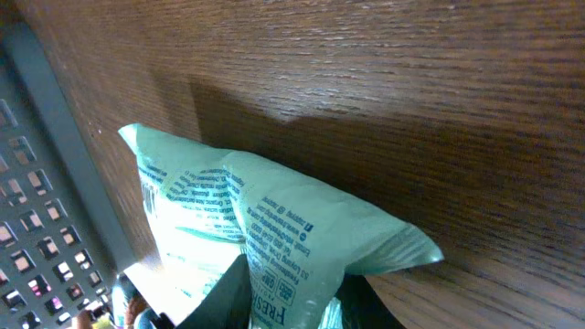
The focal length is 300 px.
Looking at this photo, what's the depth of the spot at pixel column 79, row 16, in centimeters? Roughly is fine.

19 centimeters

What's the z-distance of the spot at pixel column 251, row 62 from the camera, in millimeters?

96 millimeters

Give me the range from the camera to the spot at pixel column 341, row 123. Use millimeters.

81 millimeters

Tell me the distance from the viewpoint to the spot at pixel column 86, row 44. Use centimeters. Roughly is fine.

20 centimeters

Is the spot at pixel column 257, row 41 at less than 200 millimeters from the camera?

yep

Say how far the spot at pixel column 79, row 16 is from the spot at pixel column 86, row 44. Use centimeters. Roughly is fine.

2 centimeters

